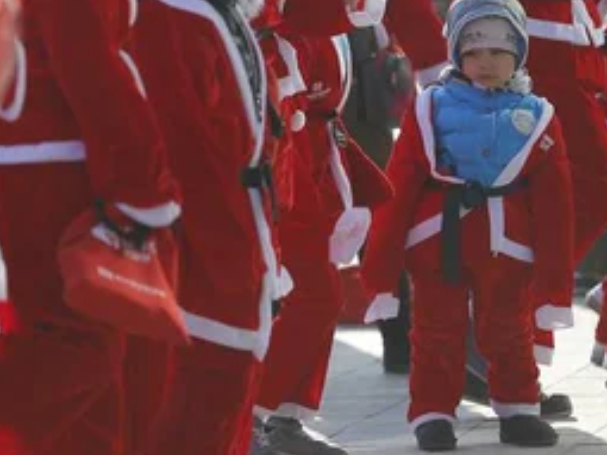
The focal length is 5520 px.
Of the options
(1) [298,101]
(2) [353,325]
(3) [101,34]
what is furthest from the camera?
(2) [353,325]

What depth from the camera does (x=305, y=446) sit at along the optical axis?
50.5 feet

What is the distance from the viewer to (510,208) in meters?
15.8

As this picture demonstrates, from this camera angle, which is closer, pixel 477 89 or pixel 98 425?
pixel 98 425

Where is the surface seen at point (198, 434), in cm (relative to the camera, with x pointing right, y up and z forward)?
(-25, -49, 1313)

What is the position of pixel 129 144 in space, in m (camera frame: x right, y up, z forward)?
(-0.37, 0.18, 11.83)

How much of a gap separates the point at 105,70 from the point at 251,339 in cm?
153

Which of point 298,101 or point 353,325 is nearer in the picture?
point 298,101

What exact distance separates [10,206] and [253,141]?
1082mm

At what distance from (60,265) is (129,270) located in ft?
0.50

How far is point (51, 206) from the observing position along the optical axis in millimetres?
12134

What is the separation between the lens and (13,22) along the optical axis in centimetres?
934

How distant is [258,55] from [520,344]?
9.47ft

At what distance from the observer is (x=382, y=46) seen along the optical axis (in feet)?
60.5

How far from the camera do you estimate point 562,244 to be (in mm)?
15809

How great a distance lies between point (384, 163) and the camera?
1902 cm

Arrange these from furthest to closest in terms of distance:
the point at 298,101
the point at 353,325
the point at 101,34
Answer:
the point at 353,325
the point at 298,101
the point at 101,34

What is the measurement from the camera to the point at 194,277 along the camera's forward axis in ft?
43.0

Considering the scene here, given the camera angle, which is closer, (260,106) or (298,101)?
(260,106)

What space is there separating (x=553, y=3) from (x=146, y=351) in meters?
3.95

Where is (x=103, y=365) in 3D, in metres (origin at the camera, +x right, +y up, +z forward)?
(-0.44, -0.31, 12.26)

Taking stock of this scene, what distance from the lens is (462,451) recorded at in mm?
15723

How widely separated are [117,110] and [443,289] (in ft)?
13.6
